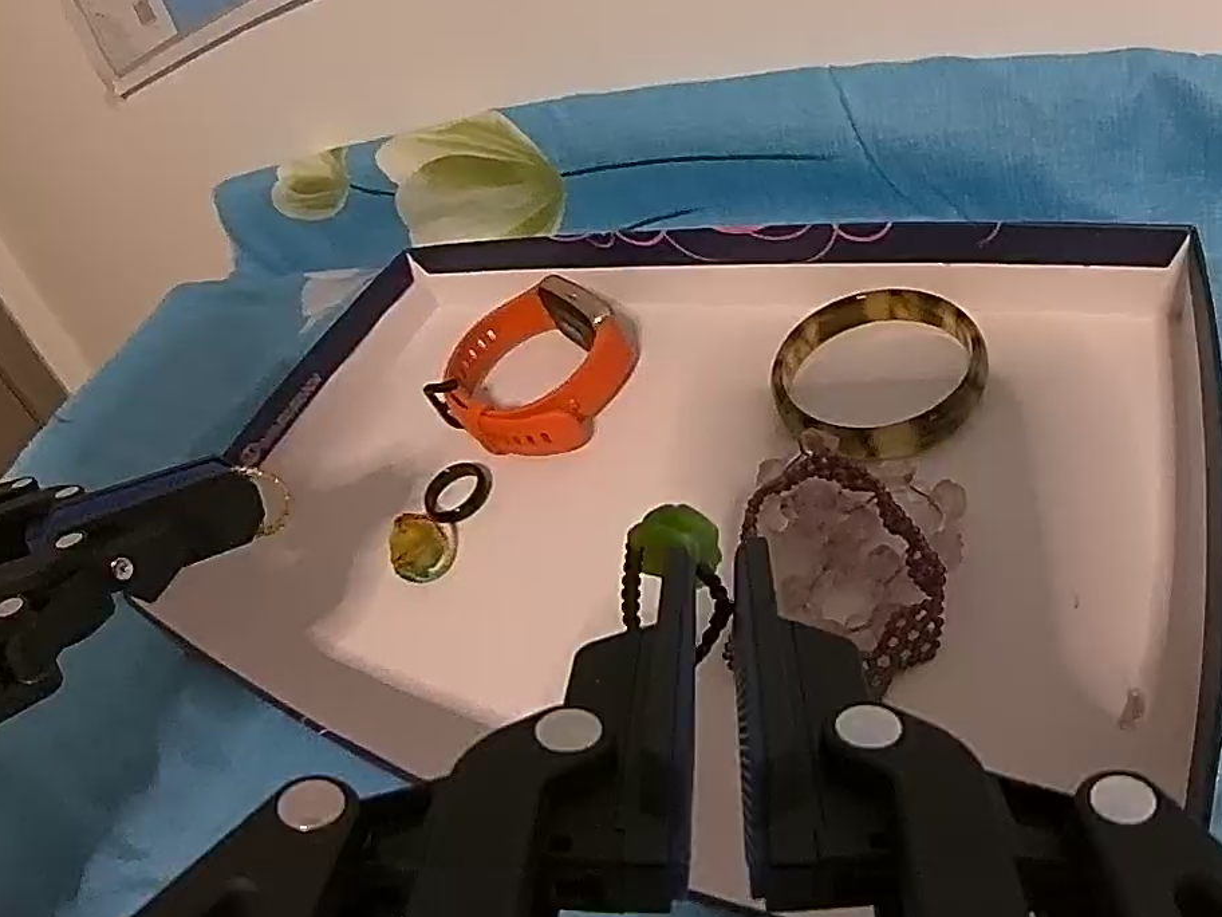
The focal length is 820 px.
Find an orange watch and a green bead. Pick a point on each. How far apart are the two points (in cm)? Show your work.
Orange watch: pixel (556, 424), depth ≈ 24.1 cm
Green bead: pixel (669, 527), depth ≈ 13.0 cm
Difference across the image ≈ 4.0 cm
Depth difference = 24.1 - 13.0 = 11.1 cm
Total distance = √(difference across the image² + depth difference²) = √(4.0² + 11.1²) = 11.8 cm
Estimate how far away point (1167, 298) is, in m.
0.209
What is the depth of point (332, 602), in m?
0.230
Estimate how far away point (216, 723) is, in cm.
20.5
